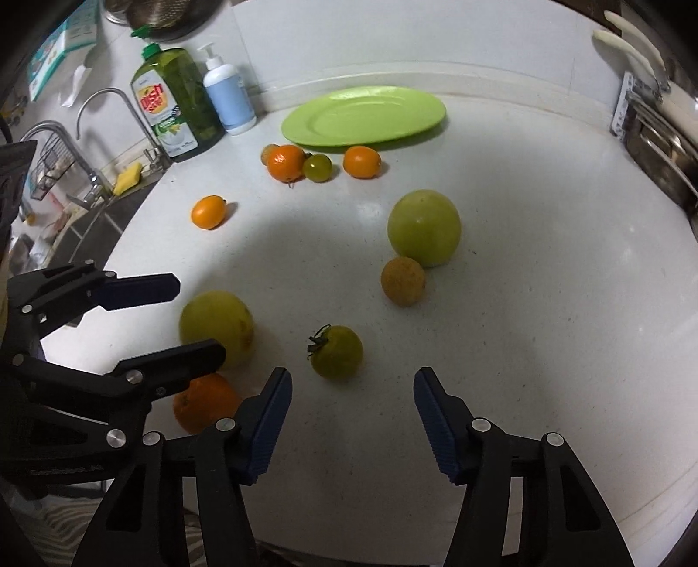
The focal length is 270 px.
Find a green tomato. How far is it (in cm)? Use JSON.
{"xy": [337, 358], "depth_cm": 13.6}
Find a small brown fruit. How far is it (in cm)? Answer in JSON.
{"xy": [402, 280], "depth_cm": 15.3}
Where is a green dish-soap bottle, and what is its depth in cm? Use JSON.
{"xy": [177, 103], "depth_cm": 27.5}
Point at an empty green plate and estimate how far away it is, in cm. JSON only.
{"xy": [364, 114], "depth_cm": 31.5}
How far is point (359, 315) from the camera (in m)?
0.172
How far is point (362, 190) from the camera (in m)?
0.233
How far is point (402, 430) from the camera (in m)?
0.134
